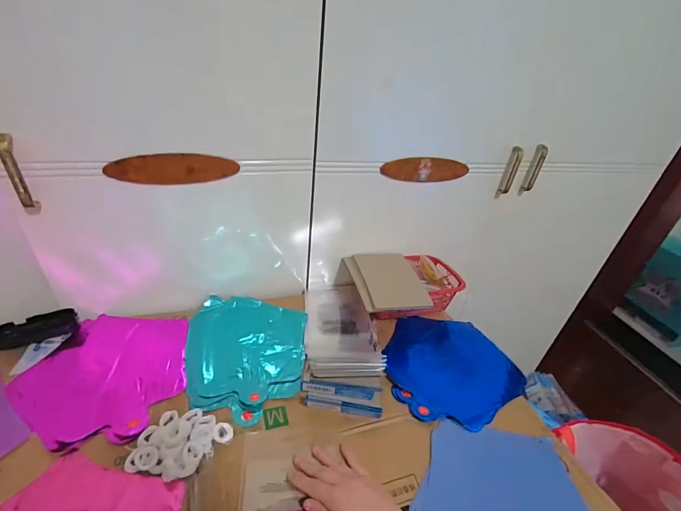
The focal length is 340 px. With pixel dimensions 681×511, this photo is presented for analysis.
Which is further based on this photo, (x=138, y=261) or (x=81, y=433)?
(x=138, y=261)

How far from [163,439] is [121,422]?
0.090m

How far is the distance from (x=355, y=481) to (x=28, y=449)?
0.418 metres

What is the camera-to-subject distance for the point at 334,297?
760 mm

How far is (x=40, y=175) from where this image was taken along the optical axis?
1.608 feet

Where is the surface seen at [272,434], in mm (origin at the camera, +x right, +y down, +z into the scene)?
(-94, 250, 459)

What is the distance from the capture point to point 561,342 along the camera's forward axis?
1755 mm

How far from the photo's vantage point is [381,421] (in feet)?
1.623

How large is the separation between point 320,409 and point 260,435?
89 millimetres

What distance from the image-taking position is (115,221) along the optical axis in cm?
57.5

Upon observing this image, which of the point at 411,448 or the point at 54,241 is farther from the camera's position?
the point at 54,241

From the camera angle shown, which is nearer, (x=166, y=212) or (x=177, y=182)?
(x=177, y=182)

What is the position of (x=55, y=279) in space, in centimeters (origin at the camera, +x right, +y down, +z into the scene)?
(-49.5, 4.4, 57.7)

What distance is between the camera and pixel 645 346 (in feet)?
6.375

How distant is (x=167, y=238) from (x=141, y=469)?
38.0cm

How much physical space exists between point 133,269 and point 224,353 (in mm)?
241

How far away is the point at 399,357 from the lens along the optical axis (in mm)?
598

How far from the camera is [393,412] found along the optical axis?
1.673 ft

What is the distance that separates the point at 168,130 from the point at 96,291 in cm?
33.3

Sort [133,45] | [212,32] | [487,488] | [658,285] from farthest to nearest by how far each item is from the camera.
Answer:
[658,285] → [212,32] → [133,45] → [487,488]

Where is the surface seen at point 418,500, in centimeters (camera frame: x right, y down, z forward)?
(10.0, 31.2, 41.9)

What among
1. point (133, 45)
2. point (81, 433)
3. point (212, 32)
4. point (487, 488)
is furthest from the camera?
point (212, 32)

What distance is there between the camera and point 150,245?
24.31 inches
